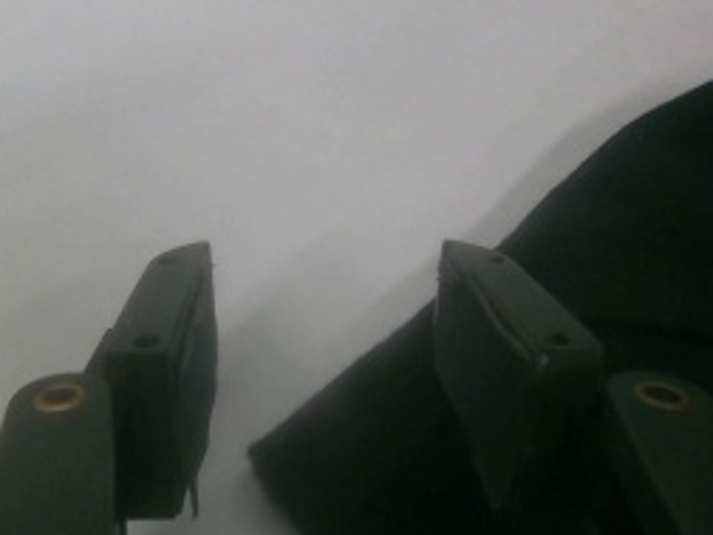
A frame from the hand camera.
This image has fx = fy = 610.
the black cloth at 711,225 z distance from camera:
6.4 inches
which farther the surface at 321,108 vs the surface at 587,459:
The surface at 321,108
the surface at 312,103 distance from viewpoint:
6.4 inches
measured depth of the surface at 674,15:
8.8 inches
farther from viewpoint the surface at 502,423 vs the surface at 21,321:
The surface at 21,321
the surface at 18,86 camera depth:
5.5 inches
